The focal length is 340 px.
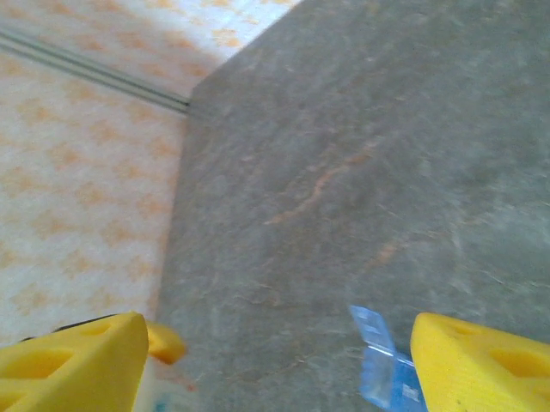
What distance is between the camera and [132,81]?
0.749 m

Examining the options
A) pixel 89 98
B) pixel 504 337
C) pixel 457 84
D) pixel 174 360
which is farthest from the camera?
pixel 89 98

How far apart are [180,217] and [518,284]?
592 mm

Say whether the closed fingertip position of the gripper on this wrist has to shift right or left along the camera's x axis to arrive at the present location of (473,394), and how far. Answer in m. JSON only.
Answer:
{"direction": "right", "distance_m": 0.038}

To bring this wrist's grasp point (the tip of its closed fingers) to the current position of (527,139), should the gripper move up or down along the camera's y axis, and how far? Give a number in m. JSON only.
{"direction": "up", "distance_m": 0.077}

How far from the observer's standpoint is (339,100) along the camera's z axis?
14.58 inches

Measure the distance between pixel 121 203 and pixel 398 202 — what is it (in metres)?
0.639

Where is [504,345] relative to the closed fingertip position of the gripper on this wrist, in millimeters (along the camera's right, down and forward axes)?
(48, -5, -22)

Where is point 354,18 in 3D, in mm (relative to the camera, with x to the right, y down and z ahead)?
(86, -209, 376)

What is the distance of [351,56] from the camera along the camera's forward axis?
1.213ft

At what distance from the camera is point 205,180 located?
2.022 feet

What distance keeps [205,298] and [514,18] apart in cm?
49.7

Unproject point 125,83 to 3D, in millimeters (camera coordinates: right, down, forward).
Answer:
(-341, -266, 741)

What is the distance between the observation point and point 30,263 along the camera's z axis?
63.6 centimetres

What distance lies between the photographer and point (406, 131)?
0.295 m

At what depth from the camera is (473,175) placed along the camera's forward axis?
0.243m

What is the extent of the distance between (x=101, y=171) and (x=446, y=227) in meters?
0.698

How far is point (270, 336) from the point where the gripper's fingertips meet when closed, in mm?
321

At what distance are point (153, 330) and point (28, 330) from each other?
25.00 inches

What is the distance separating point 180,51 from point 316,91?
36.3 cm

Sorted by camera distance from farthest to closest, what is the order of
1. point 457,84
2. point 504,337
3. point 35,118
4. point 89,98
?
point 89,98
point 35,118
point 457,84
point 504,337

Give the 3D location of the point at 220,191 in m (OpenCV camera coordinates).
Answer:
(-0.097, -0.019, 0.560)

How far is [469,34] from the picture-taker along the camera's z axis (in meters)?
0.265

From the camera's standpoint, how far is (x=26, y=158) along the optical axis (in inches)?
25.31

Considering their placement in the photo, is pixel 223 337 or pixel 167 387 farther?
pixel 223 337

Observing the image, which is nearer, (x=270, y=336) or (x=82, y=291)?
(x=270, y=336)

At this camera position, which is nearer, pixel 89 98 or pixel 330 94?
pixel 330 94
